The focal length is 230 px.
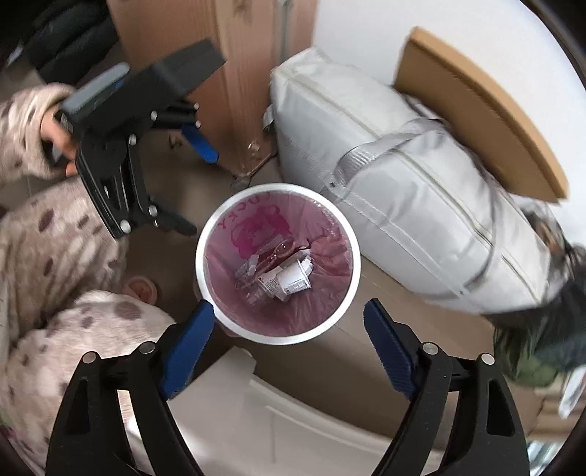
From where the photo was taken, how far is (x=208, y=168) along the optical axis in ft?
2.27

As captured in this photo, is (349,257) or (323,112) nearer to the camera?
(323,112)

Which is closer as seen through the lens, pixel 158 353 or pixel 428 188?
pixel 158 353

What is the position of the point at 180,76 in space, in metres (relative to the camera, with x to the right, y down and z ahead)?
(-0.057, -0.089, 0.084)

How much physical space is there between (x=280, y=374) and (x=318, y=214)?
0.44m

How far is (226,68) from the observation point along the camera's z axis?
0.26 m

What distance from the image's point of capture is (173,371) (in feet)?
0.21

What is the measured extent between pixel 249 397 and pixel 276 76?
542mm

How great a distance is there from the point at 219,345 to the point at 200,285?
31.8 cm

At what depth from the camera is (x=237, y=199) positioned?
0.37 m

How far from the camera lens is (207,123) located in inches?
17.63

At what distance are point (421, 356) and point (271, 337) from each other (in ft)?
0.91

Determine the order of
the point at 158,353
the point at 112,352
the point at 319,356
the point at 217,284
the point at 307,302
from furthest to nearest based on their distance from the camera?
the point at 319,356, the point at 307,302, the point at 217,284, the point at 112,352, the point at 158,353

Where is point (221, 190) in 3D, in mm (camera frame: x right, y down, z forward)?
(-210, -172, 673)

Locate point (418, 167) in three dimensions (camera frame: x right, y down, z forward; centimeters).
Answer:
(19.5, -11.7, 28.5)

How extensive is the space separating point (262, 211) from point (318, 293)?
0.19m

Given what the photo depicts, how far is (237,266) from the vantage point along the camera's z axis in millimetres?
492

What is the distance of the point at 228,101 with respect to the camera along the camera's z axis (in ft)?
1.09

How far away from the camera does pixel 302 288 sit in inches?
18.63

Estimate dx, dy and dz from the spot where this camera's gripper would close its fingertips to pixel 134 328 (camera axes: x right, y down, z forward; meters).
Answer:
(-0.130, 0.033, 0.018)

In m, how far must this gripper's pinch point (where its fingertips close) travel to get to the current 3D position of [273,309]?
0.37

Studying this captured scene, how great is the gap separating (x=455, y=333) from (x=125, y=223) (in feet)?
2.95

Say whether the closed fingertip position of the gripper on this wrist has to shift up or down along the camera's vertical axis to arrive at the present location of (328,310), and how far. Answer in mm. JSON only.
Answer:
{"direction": "down", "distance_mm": 67}

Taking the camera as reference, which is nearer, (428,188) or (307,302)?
(428,188)

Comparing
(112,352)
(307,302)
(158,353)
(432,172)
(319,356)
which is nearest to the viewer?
(158,353)

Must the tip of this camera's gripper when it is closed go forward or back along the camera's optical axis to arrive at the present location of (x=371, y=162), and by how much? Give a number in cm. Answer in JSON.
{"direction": "forward", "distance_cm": 16.4}

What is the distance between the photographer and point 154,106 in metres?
0.09
